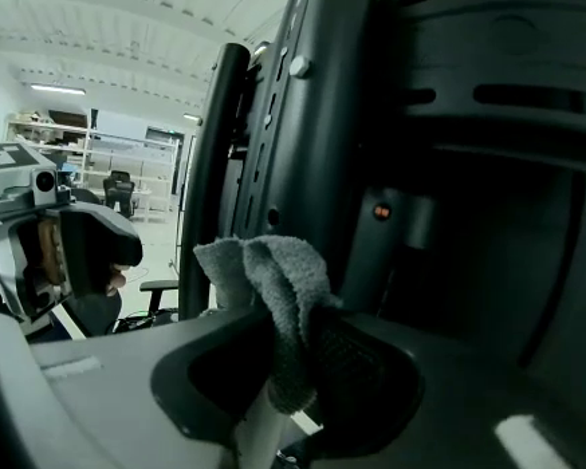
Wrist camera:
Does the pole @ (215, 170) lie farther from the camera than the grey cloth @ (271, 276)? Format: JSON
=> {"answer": true}
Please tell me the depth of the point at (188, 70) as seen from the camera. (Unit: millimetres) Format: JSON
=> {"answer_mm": 2360}
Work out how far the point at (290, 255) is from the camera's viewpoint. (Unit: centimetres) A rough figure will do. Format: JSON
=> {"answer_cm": 10}
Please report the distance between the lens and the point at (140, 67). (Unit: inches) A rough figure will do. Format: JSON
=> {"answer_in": 81}
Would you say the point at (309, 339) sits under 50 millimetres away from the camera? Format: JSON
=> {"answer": false}
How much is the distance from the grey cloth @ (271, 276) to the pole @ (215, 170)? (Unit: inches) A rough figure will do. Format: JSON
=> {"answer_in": 8}
